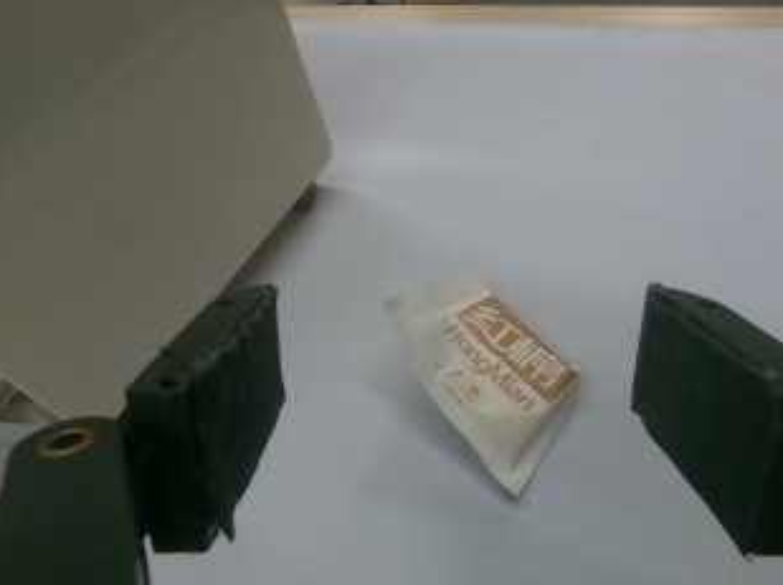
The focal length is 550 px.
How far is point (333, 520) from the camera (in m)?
0.17
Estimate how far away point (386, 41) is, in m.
0.36
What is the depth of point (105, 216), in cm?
16.2
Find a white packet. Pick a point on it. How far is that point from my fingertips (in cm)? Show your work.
Where the fingertips would meet: pixel (450, 313), depth ≈ 11.2 cm
White packet: pixel (500, 381), depth ≈ 17.2 cm
Forward = object depth − fingertip depth = 17.2 − 11.2 = 6.0 cm
Right of the fingertips ≈ 2.0 cm
Down from the fingertips ≈ 2.5 cm
Straight-line distance = √(forward² + right² + down²) = √(6.0² + 2.0² + 2.5²) = 6.8 cm
